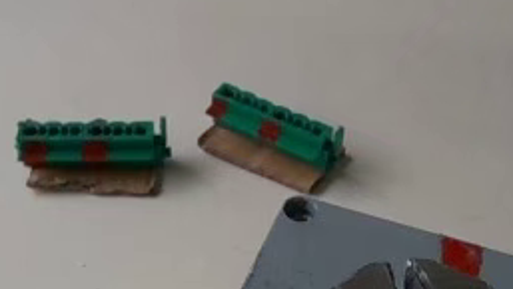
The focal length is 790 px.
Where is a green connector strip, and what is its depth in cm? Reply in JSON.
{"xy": [238, 110], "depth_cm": 26.8}
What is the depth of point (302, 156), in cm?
26.6
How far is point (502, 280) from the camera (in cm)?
17.8
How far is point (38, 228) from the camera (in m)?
0.247
